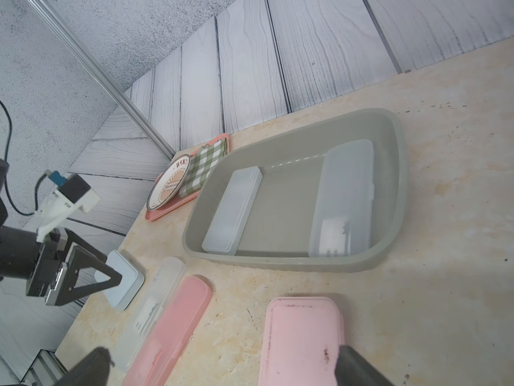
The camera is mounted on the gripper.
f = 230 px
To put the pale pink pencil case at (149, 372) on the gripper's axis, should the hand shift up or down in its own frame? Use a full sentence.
To aim directly at the pale pink pencil case at (149, 372), the end effector must shift, in its own frame, down.
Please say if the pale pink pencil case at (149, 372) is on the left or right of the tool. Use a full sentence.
To grasp the pale pink pencil case at (149, 372), the jaws have to slide left.
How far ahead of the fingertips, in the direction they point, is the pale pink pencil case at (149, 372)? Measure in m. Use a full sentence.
In the gripper's forward direction, the gap from the tips to the pale pink pencil case at (149, 372) measures 0.168 metres.
